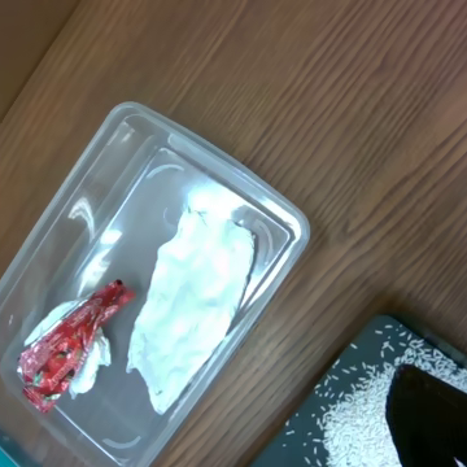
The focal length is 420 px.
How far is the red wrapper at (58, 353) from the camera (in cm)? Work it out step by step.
Real size ≈ 13.8 cm
Edges: (24, 394), (120, 280)
Size in the image = √((120 − 24)² + (394 − 280)²) = 149 px
Distance from the camera = focal length × real size ÷ size in the image = 420 × 13.8 ÷ 149 = 38.9 cm
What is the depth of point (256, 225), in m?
0.402
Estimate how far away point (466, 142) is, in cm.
36.1
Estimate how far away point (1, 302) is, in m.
0.364
